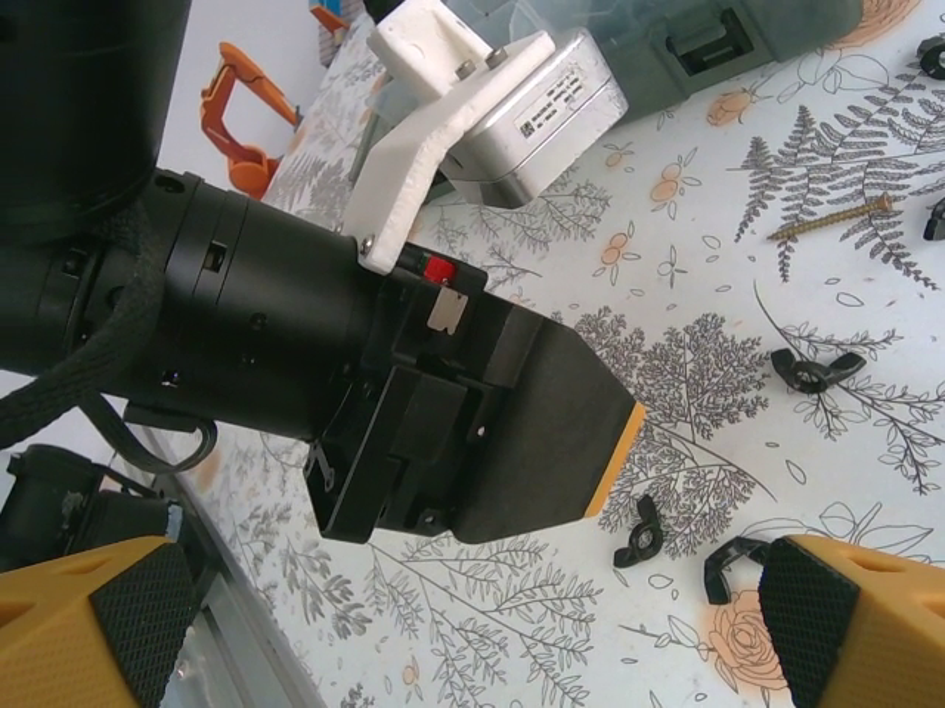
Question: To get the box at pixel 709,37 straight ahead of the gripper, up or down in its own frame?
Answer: Up.

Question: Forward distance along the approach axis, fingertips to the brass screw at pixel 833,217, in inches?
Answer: About 5.1 inches.

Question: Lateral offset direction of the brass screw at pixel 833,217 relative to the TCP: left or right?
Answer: Right.

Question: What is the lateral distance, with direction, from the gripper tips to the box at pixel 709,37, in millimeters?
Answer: Right by 94 millimeters.

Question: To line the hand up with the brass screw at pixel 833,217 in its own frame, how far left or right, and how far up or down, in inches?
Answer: Right by 4.9 inches and up by 1.0 inches.

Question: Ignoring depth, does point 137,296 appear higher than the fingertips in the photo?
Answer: Yes.

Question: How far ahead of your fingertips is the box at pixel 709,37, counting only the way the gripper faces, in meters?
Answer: About 0.195 meters.

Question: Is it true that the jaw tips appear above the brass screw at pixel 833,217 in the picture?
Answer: No.

